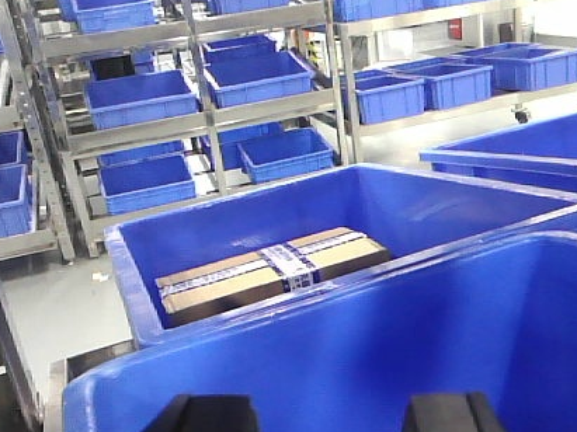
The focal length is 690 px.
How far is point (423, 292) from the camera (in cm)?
46.5
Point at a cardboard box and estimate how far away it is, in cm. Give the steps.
Position in the image: (207, 291)
Opposite edges: (163, 303), (373, 240)
Span in pixels = √((373 − 163)² + (303 − 240)²) = 219 px
Real span ≈ 25.9 cm
Depth = focal length × real span / span in pixels = 690 × 25.9 / 219 = 81.6 cm
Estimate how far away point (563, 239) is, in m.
0.461
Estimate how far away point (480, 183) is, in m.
0.676
